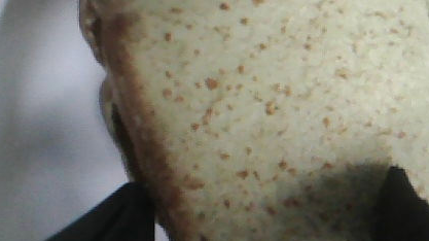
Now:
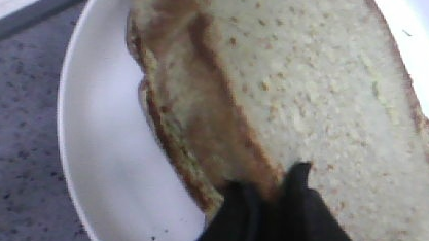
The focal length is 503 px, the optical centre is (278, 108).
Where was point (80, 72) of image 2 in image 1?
[12, 54]
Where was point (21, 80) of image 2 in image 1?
out of view
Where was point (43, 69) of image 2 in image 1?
out of view
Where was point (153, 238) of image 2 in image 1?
out of view
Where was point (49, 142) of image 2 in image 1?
out of view
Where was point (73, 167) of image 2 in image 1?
out of view
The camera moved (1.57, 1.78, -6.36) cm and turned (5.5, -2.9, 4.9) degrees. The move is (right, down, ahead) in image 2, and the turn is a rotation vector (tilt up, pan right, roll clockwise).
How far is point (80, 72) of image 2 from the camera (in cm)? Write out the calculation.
In image 1: (12, 54)
Lens distortion: small
Without the rotation = (12, 54) rotated by (-5.5, 2.9, -4.9) degrees = (43, 124)
Disparity in y = 124 - 72 = 52 px
Pixels from centre = 124 - 108 = 16 px
Depth = (focal length * move down - pixels from centre * move ahead) / disparity = (503 * 1.78 - 16 * (-6.36)) / 52 = (895.34 - (-101.76)) / 52 = 997.1 / 52 = 19.2 cm
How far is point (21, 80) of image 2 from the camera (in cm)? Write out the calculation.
In image 1: out of view, so can't triangulate
Depth by eye ~ 20.0 cm
